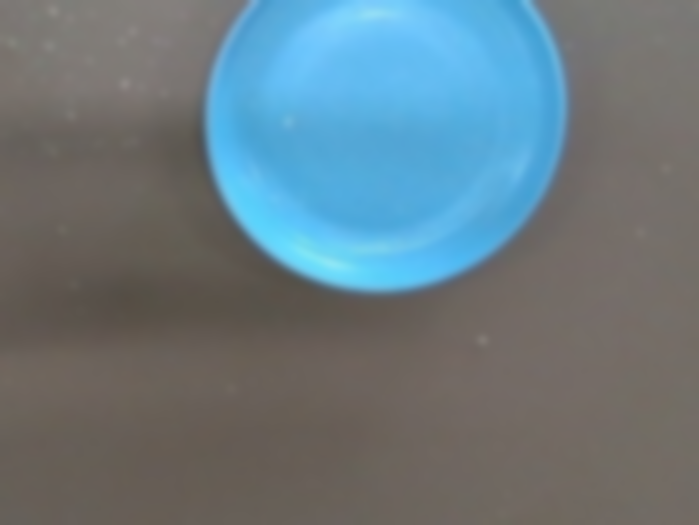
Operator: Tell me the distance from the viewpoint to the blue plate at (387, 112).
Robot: 50.7 cm.
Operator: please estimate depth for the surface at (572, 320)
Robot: 57.5 cm.
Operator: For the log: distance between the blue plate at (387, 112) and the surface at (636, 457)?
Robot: 28.9 cm.
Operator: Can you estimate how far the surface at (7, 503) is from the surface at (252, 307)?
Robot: 21.6 cm.
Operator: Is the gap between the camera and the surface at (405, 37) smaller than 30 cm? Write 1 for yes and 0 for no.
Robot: 0
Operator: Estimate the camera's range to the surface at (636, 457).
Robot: 61.4 cm.
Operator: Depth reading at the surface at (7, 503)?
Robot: 57.3 cm.
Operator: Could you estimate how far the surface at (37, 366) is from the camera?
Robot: 54.2 cm.
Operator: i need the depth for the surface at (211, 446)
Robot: 57.5 cm.
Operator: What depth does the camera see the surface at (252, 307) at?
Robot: 54.7 cm.
